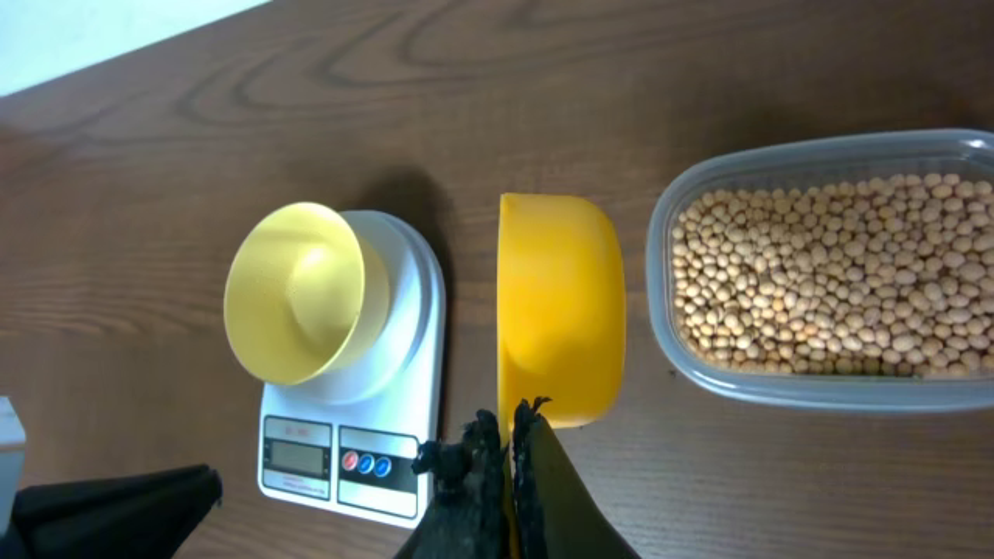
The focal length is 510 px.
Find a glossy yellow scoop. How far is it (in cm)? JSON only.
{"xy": [561, 272], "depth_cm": 11.0}
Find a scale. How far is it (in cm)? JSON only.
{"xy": [347, 424], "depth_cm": 36.1}
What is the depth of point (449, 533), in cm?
6.0
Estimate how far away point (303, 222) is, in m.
0.346
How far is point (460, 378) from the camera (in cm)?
35.7
